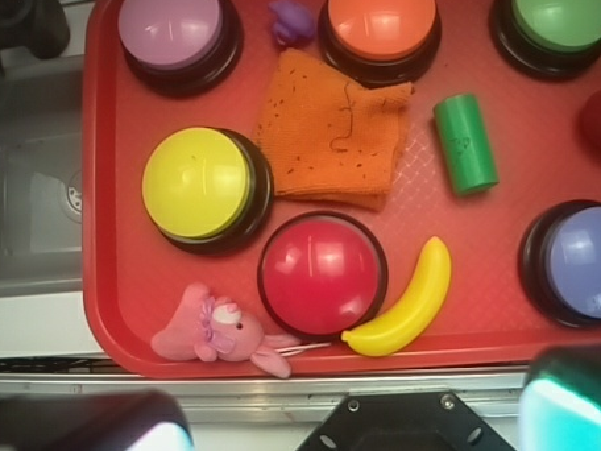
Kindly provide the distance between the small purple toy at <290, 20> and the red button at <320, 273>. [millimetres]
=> They're about 175 millimetres apart.
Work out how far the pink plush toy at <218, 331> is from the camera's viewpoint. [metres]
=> Its depth is about 0.28 metres.
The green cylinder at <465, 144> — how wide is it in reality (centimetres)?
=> I'd estimate 3 centimetres.
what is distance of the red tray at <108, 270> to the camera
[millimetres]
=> Close to 301 millimetres.
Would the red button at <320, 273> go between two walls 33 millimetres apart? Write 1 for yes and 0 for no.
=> 0
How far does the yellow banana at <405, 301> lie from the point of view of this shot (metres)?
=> 0.28 metres from the camera.
